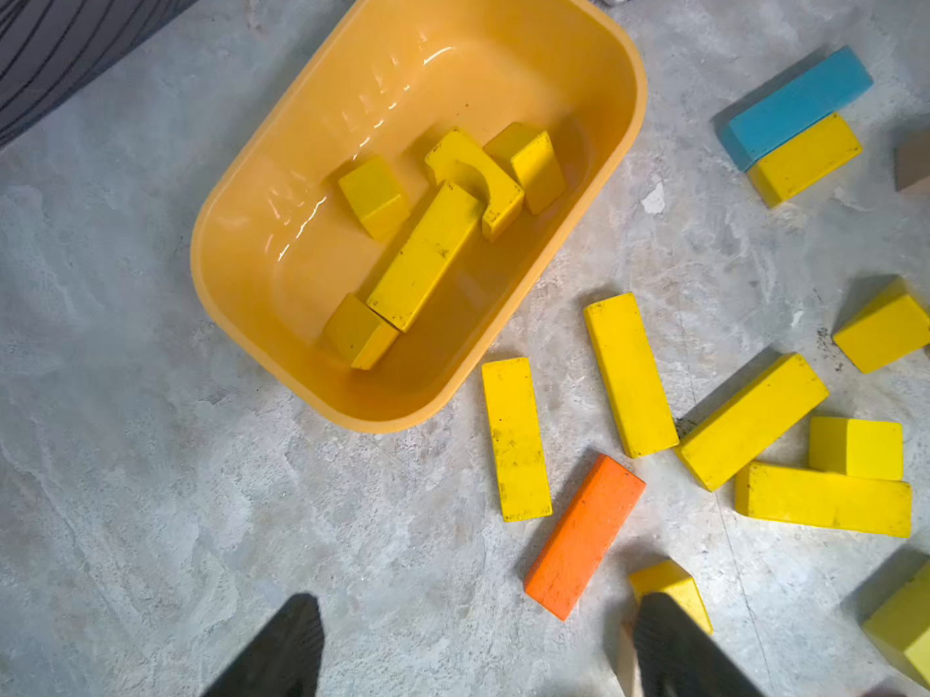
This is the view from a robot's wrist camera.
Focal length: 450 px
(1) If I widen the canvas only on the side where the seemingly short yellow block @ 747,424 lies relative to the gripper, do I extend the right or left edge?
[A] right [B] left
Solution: [A]
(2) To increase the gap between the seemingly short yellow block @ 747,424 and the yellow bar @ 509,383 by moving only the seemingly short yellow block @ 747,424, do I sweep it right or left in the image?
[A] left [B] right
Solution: [B]
